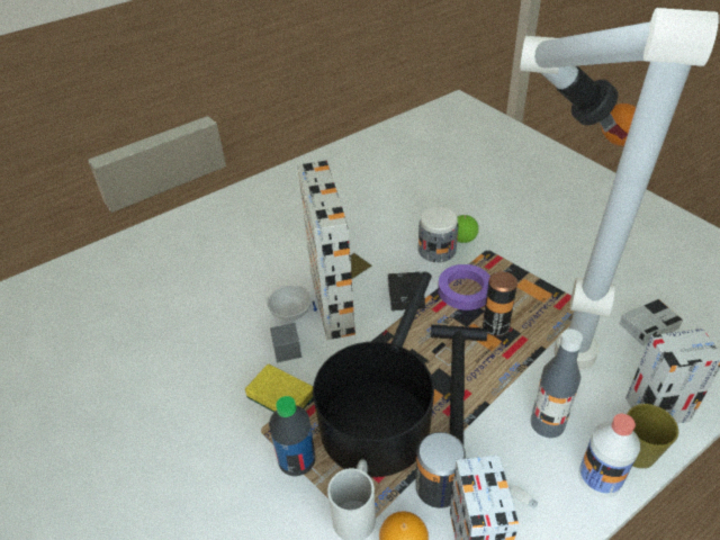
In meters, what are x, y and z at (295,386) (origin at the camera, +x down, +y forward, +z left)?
(0.213, 1.163, 0.118)

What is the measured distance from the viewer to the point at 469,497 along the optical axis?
0.853 m

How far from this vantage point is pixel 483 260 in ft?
4.689

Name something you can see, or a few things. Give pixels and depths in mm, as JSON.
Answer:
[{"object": "box", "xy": [403, 289], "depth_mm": 1335}, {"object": "cup", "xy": [653, 432], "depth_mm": 1058}, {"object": "block", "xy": [286, 342], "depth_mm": 1211}, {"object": "mug", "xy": [352, 496], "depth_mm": 1013}]

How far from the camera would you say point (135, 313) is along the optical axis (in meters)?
1.353

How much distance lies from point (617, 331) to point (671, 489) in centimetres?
84.4

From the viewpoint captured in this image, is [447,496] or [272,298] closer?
[447,496]

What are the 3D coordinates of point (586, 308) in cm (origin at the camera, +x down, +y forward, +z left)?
(6.7, 109.7, -39.1)

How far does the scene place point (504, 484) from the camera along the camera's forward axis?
0.865 metres

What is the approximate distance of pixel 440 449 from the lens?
965 millimetres

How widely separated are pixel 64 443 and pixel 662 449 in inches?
39.43

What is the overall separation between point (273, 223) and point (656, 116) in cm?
96.4

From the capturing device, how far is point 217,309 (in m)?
1.351

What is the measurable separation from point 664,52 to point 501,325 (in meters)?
0.632

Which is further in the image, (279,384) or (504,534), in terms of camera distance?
(279,384)

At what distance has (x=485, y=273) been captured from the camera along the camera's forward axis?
136.3cm

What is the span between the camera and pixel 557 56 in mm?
989

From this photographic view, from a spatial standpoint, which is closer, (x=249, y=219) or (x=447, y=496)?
(x=447, y=496)
